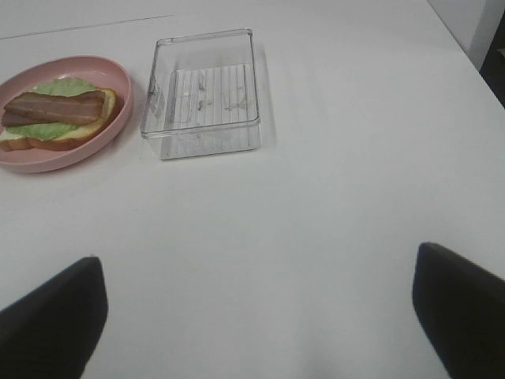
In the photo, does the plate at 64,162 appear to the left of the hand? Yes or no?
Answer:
Yes
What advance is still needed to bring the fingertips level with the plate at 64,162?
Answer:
332 millimetres more.
